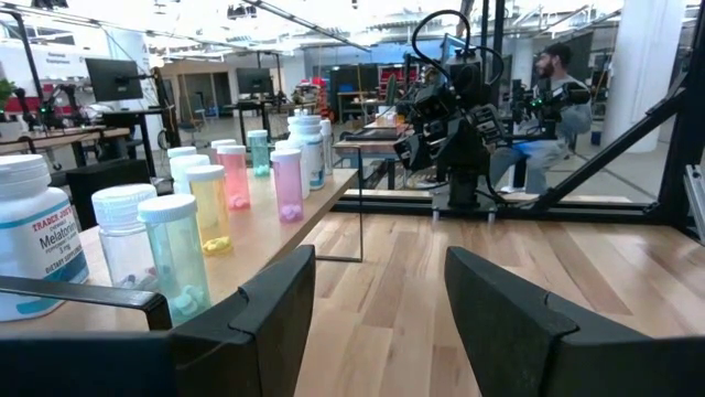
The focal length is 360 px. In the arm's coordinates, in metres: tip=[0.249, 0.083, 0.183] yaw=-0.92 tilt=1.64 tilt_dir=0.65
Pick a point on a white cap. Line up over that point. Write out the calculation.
White cap: at (167, 208)
Where the gripper would land: below the picture
Gap right in the picture ≈ -0.095 m
Gap up in the picture ≈ 0.053 m
Picture right, in the arm's axes = (cos(yaw), sin(yaw)) = (cos(-0.92), sin(-0.92)) = (0.606, -0.796)
Picture up, in the arm's axes = (-sin(yaw), cos(yaw)) = (0.796, 0.606)
Move = gap right · picture right + gap up · picture up = -0.095 · (0.606, -0.796) + 0.053 · (0.796, 0.606) = (-0.015, 0.108) m
Target = tip + move = (0.249, 0.083) + (-0.015, 0.108) = (0.234, 0.191) m
Distance to move = √((-0.015)² + 0.108²) = 0.109 m
Lined up already (within 0.02 m)? 0.109 ≥ 0.02, so no
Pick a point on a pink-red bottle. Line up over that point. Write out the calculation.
Pink-red bottle: at (288, 156)
Where the gripper would land: below the picture
Gap right in the picture ≈ -0.067 m
Gap up in the picture ≈ 0.196 m
Picture right, in the arm's axes = (cos(yaw), sin(yaw)) = (cos(-0.92), sin(-0.92)) = (0.606, -0.796)
Picture up, in the arm's axes = (-sin(yaw), cos(yaw)) = (0.796, 0.606)
Move = gap right · picture right + gap up · picture up = -0.067 · (0.606, -0.796) + 0.196 · (0.796, 0.606) = (0.115, 0.172) m
Target = tip + move = (0.249, 0.083) + (0.115, 0.172) = (0.364, 0.255) m
Distance to move = √(0.115² + 0.172²) = 0.207 m
Lined up already (within 0.02 m)? 0.207 ≥ 0.02, so no
